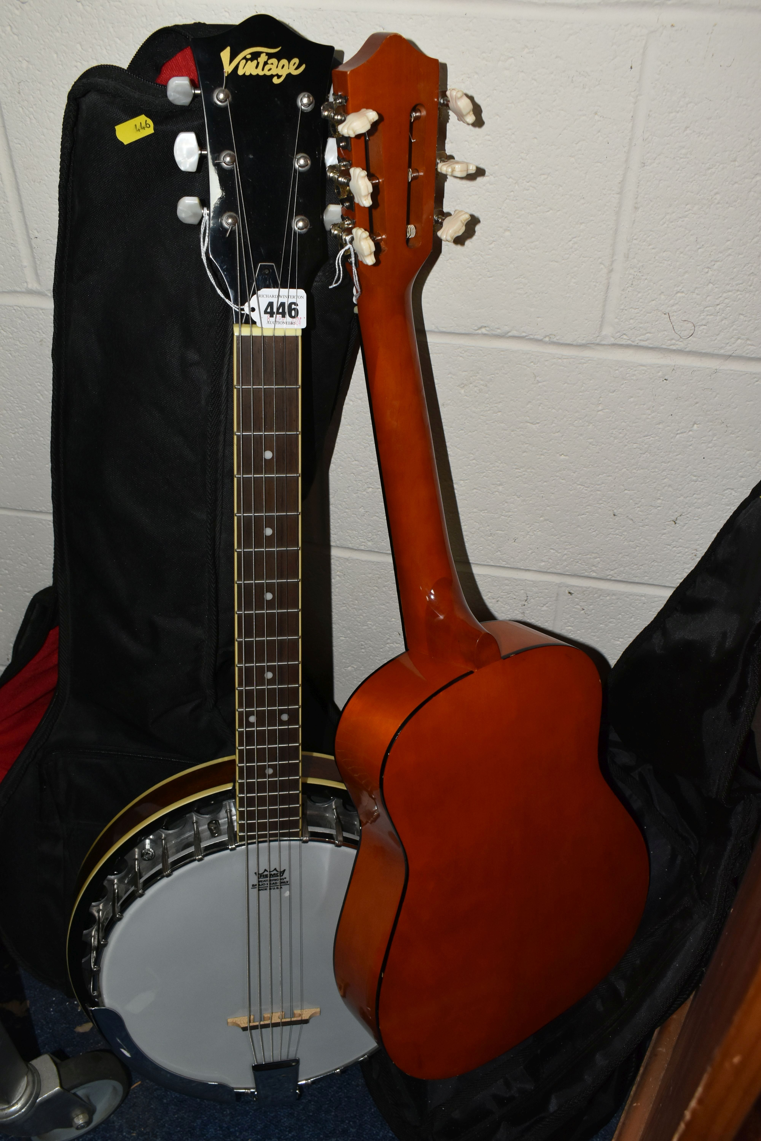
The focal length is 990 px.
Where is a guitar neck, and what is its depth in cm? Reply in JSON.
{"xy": [397, 343], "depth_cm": 86.5}
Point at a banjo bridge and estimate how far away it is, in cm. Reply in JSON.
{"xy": [275, 1019], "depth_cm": 102.3}
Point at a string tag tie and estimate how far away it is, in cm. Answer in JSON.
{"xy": [354, 267], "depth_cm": 83.5}
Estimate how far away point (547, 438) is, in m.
1.08
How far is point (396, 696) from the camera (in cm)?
89.2
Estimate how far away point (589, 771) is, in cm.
97.8
